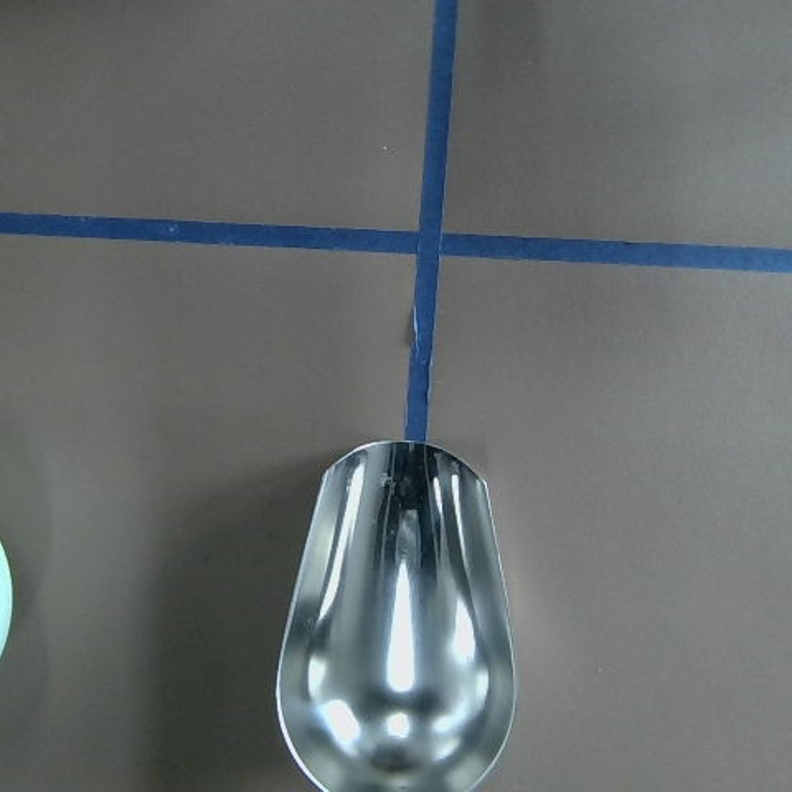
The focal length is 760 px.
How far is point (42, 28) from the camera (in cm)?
35.6
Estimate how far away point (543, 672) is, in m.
0.347
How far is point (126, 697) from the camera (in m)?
0.365
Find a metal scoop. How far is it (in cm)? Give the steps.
Location: (396, 675)
Endpoints: (289, 617), (507, 617)
Size in the image = 507 − 289 = 218 px
True size ≈ 9.4 cm
Depth = focal length × true size ÷ size in the image = 760 × 9.4 ÷ 218 = 32.8 cm
